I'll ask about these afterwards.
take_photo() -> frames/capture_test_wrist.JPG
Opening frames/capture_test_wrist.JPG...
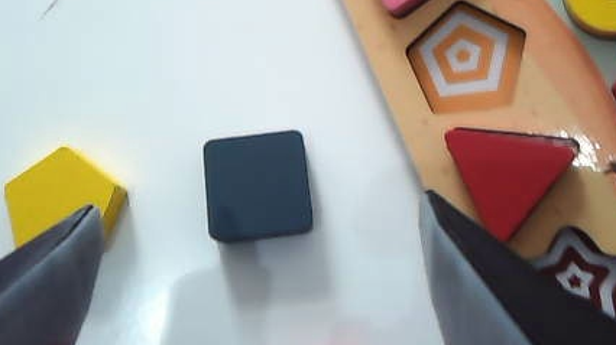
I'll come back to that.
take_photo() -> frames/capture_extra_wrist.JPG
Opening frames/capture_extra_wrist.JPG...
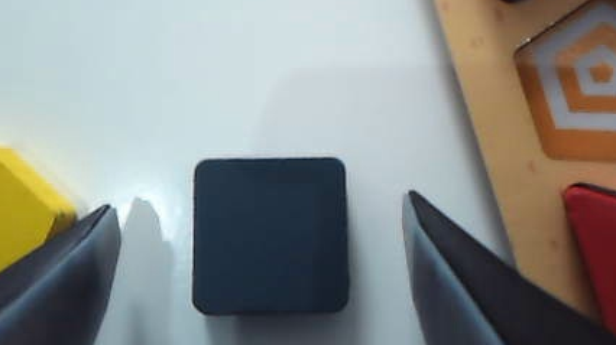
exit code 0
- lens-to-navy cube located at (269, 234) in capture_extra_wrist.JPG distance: 0.134 metres
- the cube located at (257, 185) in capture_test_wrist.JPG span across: 0.032 metres
